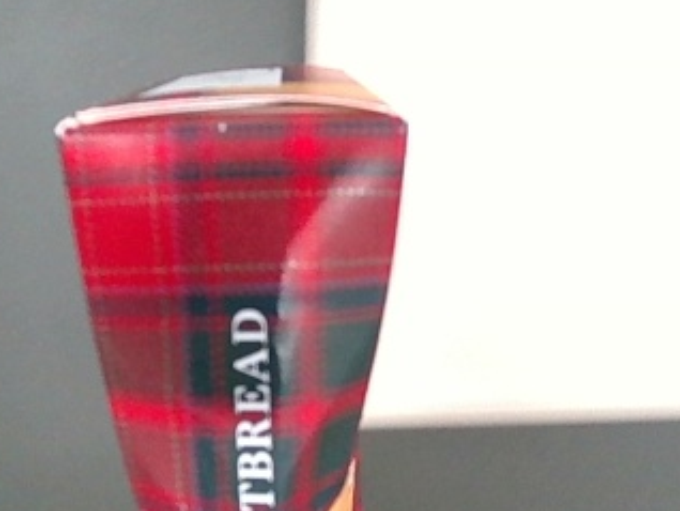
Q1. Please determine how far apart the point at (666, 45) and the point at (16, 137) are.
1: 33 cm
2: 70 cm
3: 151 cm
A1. 1

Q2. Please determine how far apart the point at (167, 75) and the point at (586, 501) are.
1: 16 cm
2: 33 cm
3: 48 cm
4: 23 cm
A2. 2

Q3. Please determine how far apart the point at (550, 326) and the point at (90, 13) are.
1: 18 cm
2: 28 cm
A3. 2

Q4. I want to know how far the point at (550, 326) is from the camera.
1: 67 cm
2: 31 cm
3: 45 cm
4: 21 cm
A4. 3

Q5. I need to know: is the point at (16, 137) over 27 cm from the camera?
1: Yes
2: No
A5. 1

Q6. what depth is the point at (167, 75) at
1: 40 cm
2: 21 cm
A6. 1

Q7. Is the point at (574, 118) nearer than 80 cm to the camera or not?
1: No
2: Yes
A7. 2

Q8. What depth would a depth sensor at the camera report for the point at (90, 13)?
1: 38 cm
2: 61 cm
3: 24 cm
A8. 1

